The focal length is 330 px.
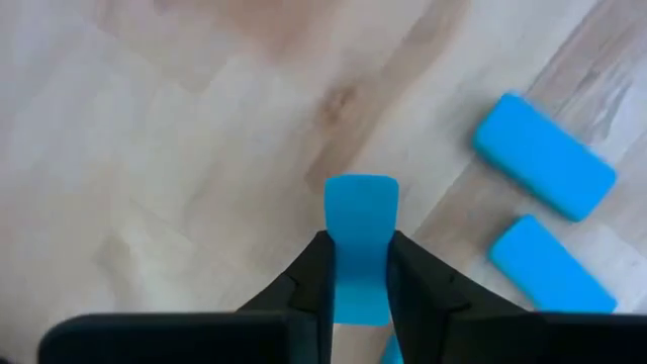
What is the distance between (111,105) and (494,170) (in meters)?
0.14

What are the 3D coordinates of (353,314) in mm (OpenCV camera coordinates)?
(8, 39, 98)

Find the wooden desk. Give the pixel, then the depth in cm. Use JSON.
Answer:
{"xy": [183, 131], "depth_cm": 11.9}

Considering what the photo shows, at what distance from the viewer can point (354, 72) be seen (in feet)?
0.38

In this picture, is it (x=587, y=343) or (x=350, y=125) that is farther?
(x=350, y=125)

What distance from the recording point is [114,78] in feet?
0.38

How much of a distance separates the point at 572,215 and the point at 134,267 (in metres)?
0.16

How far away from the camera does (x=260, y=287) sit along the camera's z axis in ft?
0.42

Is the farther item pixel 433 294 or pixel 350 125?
pixel 350 125

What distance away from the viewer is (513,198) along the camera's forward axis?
4.97 inches

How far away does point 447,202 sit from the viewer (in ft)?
0.41

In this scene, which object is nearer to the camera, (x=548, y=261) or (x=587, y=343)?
(x=587, y=343)

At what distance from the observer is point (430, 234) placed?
0.13 meters

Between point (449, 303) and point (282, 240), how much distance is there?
0.251 feet

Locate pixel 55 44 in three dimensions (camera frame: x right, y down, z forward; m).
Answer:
(-0.095, -0.049, 0.113)

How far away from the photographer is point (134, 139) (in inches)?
4.69

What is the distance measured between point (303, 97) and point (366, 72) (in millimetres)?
24

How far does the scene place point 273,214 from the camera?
0.12 m
